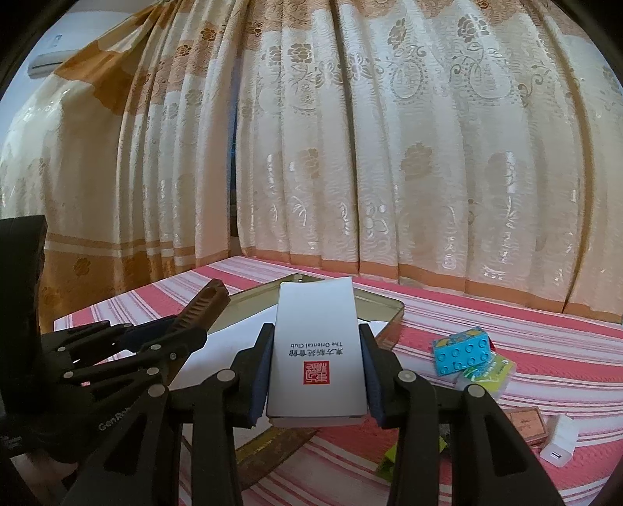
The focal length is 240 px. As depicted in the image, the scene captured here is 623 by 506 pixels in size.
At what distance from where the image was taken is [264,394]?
8.3 cm

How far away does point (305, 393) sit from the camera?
0.287 ft

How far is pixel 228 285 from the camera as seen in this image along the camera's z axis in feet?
1.585

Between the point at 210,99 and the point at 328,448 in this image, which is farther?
the point at 210,99

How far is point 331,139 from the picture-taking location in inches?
18.12

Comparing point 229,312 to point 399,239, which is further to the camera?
point 399,239

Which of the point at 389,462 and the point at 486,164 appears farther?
the point at 486,164

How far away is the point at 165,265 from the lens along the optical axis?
2.905 ft

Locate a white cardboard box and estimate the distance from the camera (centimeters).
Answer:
(317, 350), 10.0 centimeters

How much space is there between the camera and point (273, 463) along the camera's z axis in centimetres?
12.9

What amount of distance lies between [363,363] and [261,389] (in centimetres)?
4.4

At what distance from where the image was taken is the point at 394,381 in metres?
0.075

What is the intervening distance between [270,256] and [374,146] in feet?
1.319

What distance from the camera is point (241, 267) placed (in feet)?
2.017

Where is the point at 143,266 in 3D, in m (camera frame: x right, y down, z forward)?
(-0.848, -0.007, 0.968)

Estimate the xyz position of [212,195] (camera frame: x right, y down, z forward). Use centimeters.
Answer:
(-28.2, -20.1, 59.6)

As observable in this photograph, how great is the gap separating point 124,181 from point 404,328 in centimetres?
124.8

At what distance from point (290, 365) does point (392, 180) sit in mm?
458
